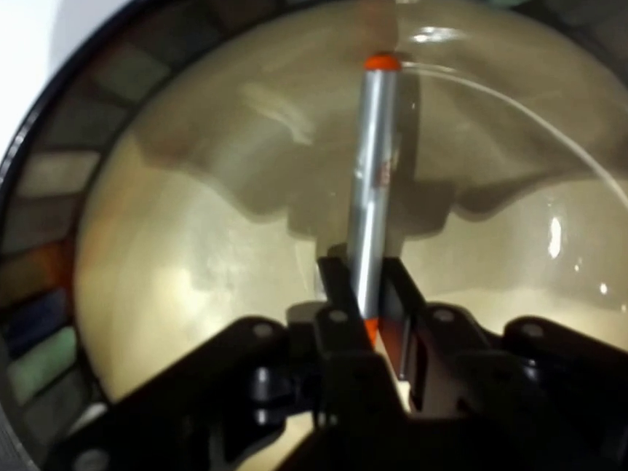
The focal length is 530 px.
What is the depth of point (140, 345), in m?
0.160
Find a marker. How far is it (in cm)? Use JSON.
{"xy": [372, 161], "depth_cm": 15.0}
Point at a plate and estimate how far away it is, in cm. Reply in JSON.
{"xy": [43, 215], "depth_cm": 12.4}
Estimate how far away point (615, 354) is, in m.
0.111
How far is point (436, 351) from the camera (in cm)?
11.2
